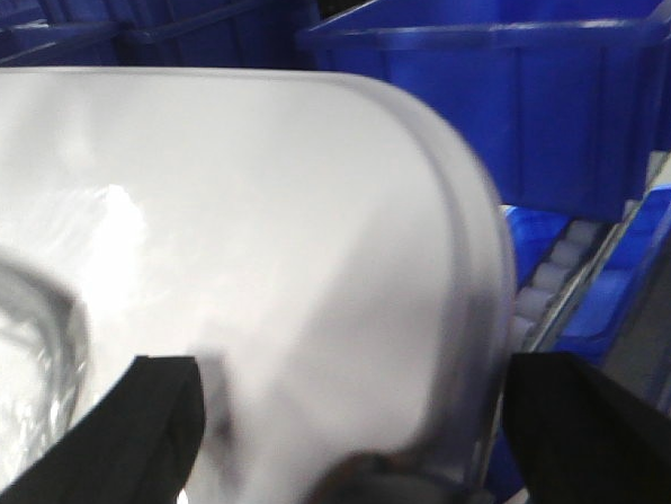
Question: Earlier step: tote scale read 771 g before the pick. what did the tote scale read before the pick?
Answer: 771 g

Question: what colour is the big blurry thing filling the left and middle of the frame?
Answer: White or silvery grey

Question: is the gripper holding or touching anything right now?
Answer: It looks to be up against a large pale, shiny object, though the blur makes a firm grip hard to confirm.

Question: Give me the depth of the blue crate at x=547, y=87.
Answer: 42.4 centimeters

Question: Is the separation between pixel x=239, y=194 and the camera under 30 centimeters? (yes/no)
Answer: yes

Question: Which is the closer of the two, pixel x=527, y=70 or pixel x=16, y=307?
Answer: pixel x=16, y=307

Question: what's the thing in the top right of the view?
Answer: A plastic crate or bin

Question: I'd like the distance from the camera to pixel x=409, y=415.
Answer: 11.0 centimeters

